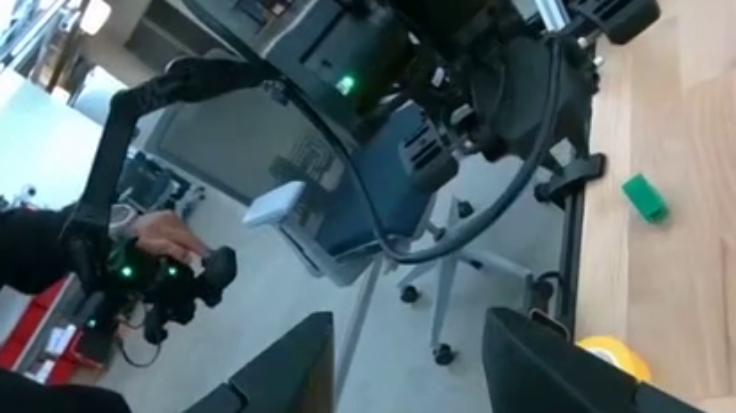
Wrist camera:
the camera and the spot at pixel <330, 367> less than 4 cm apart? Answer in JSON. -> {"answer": false}
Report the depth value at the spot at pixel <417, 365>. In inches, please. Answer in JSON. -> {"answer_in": 75.4}
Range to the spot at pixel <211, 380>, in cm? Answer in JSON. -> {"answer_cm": 328.7}
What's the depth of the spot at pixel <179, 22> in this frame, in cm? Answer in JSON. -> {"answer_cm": 568.1}
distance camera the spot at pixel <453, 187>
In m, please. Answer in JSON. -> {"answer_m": 2.408}
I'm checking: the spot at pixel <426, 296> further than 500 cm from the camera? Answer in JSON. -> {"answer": false}
